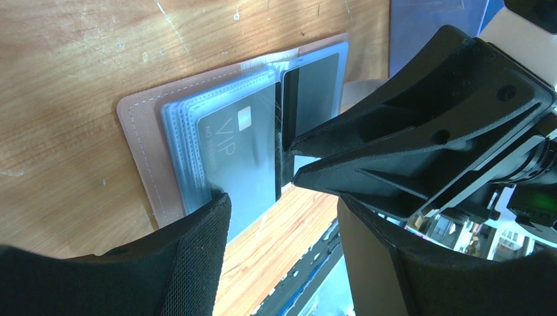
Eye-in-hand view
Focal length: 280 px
- Depth reading at pixel (242, 203)?
- 16.7 cm
- Range to pixel (30, 29)?
- 7.7 cm
- does pixel (84, 209) sit further than 6.6 cm away from the lens
Return a boolean.
- true
- Find the distance between pixel (31, 117) and the camera.
- 8.4 cm
- Compared to pixel (4, 217), how much farther from the lens is pixel (345, 132)?
- 9.5 cm
- How far does pixel (129, 141) lie from the point of view of this shot?
- 11.0 cm
